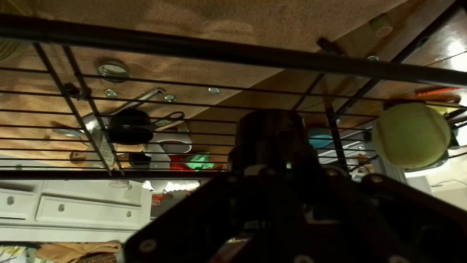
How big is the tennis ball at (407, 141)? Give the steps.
Actual size ≈ 6.4 cm
Edge pixels: (395, 165), (427, 105)
Size in pixels = √((427 − 395)² + (165 − 105)²) = 68 px
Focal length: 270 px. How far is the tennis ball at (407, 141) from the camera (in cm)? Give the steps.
Distance from the camera = focal length × actual size ÷ size in pixels = 270 × 6.4 ÷ 68 = 25.4 cm
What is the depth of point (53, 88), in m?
0.430
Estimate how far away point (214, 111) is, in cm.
53.5
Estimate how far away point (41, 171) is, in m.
0.390
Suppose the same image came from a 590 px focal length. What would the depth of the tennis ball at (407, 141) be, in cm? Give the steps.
Distance from the camera = focal length × actual size ÷ size in pixels = 590 × 6.4 ÷ 68 = 55.5 cm
